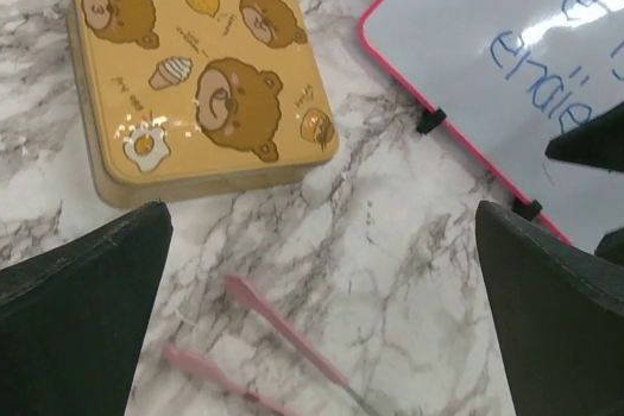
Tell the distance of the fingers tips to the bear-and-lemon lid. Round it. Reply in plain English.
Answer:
roughly 0.27 metres
